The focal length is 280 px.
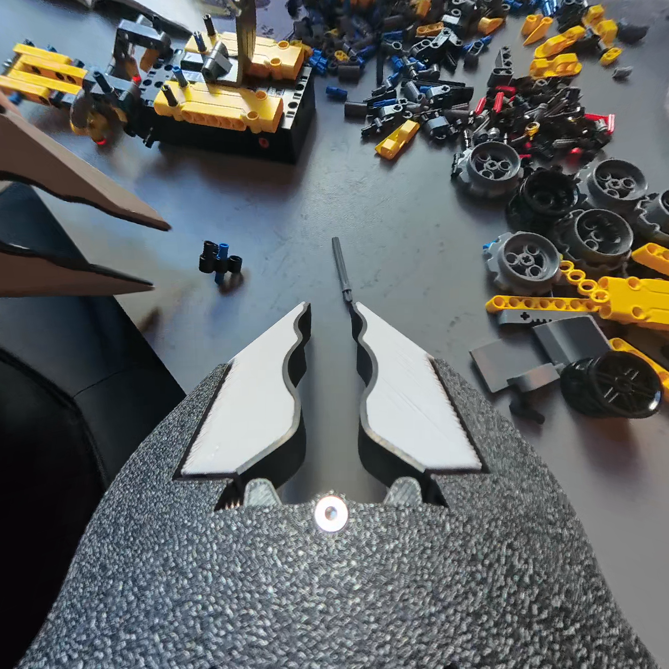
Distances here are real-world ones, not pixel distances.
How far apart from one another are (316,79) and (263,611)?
11.54 inches

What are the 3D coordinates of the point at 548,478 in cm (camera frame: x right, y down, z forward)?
(4.7, 3.2, 6.2)

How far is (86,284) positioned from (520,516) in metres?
0.187

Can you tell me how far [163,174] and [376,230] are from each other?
152 mm

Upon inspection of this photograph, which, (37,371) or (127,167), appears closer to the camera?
(127,167)

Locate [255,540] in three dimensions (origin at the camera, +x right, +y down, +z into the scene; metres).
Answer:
(-0.013, 0.035, 0.048)

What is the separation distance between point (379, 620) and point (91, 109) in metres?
0.291

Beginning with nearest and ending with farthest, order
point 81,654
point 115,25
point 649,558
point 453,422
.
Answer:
point 81,654 < point 453,422 < point 649,558 < point 115,25

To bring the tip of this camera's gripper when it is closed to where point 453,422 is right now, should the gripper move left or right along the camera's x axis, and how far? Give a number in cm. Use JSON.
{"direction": "right", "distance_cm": 3.2}

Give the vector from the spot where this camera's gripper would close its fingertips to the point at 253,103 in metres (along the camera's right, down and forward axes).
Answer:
(-0.047, -0.121, 0.011)

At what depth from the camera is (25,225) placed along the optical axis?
276 mm

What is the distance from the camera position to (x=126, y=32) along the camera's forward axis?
18.1 centimetres

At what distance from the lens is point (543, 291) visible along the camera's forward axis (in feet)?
0.497

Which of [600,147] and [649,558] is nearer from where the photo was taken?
[649,558]

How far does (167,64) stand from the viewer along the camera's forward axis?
18.5cm

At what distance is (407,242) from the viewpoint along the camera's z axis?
0.569 ft

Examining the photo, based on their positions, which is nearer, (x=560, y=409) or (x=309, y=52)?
(x=560, y=409)

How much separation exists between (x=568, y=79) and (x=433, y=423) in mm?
282

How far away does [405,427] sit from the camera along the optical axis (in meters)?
0.073

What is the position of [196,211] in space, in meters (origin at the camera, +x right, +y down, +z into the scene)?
(-0.090, -0.080, 0.183)

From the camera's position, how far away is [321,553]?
0.047 m

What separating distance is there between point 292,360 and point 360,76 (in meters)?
0.240

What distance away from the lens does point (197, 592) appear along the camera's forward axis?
42mm

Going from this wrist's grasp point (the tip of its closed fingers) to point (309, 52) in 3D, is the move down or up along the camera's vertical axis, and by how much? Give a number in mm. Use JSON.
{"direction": "up", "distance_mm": 201}

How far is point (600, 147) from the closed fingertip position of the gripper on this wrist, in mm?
213

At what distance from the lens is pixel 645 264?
155 millimetres

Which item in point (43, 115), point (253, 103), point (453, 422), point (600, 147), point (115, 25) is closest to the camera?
point (453, 422)
